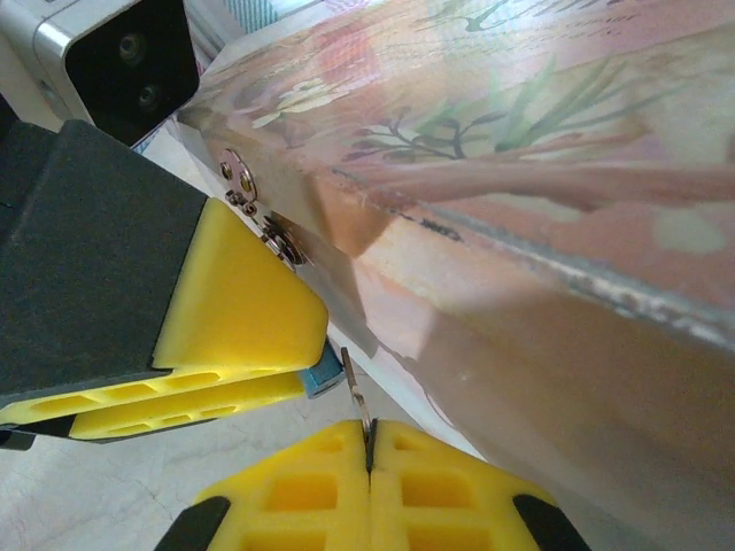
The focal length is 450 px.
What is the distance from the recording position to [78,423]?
11.0 cm

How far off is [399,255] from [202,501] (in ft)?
0.146

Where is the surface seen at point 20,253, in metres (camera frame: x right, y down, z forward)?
(-0.058, -0.004, 0.076)

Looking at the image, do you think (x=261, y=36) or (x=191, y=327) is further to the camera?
(x=261, y=36)

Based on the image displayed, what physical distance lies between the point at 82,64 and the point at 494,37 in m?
0.105

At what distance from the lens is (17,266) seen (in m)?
0.075

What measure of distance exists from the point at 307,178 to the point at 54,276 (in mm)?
47

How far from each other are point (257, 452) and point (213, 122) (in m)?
0.173

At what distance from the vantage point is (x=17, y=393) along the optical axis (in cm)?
6.9

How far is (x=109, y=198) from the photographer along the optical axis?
84 mm

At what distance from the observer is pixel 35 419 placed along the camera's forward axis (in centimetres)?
8.2

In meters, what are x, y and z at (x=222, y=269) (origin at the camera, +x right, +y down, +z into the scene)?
(-0.026, -0.001, 0.085)

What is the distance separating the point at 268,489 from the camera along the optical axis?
6.7cm

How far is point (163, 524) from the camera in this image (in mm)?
242

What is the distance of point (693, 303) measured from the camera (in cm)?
3.0

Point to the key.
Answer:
(355, 390)

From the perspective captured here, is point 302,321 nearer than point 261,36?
Yes

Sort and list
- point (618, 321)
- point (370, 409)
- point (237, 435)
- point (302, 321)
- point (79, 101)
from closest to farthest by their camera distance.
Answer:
1. point (618, 321)
2. point (302, 321)
3. point (79, 101)
4. point (370, 409)
5. point (237, 435)
